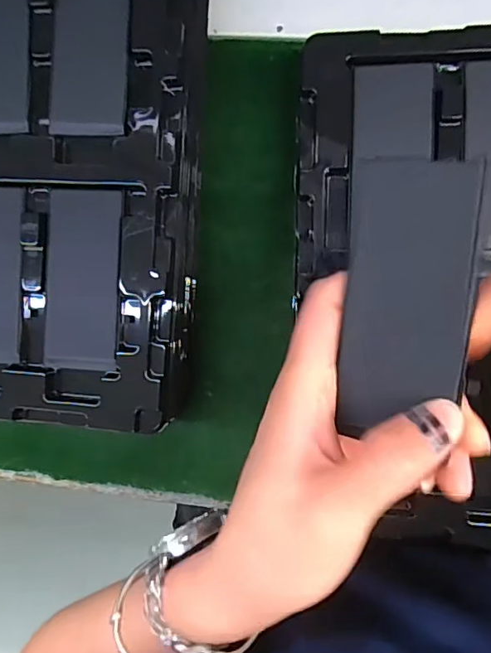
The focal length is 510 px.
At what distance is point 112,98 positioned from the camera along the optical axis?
0.277 meters

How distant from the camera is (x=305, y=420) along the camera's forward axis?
0.180 metres

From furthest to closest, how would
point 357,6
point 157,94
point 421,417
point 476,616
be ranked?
1. point 357,6
2. point 157,94
3. point 476,616
4. point 421,417

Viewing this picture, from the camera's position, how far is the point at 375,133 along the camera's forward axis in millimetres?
278

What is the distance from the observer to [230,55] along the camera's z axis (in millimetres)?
318

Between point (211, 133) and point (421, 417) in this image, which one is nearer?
point (421, 417)

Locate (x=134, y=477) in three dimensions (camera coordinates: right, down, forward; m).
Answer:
(-0.073, 0.100, 0.340)

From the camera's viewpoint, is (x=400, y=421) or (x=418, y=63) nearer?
(x=400, y=421)

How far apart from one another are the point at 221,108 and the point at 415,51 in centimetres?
11.9

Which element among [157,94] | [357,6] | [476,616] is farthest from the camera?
[357,6]

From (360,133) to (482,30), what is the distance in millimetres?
80

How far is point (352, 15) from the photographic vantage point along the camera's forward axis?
0.983 ft

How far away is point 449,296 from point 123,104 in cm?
20.5

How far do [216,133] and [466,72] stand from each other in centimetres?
14.8

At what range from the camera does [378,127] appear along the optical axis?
278 mm

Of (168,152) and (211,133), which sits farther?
(211,133)

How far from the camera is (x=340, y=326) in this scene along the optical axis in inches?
7.37

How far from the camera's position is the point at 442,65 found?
0.273m

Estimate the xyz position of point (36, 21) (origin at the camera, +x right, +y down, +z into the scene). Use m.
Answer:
(-0.115, -0.168, 0.281)

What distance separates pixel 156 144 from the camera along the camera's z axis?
27.1 centimetres

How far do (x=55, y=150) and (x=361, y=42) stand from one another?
177 mm

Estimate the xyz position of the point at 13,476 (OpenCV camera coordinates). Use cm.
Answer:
(-15.8, 10.2, 35.2)

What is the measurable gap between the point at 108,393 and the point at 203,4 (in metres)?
0.242
